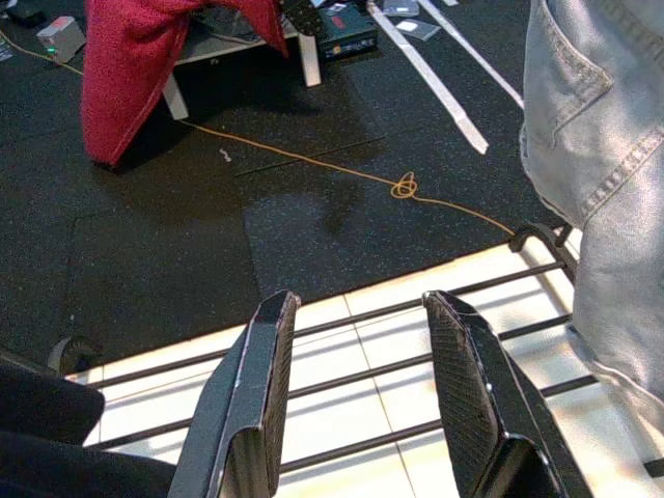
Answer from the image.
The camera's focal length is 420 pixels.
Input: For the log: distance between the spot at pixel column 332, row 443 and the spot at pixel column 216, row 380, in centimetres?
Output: 77.5 cm
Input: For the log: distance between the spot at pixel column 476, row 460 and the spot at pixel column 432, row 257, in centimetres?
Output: 93.2 cm
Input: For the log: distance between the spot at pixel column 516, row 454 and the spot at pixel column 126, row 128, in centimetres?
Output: 127.8 cm
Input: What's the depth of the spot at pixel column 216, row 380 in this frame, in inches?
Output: 3.1 in
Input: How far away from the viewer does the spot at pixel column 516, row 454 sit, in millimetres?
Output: 66 mm
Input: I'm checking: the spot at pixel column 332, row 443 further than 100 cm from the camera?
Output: No
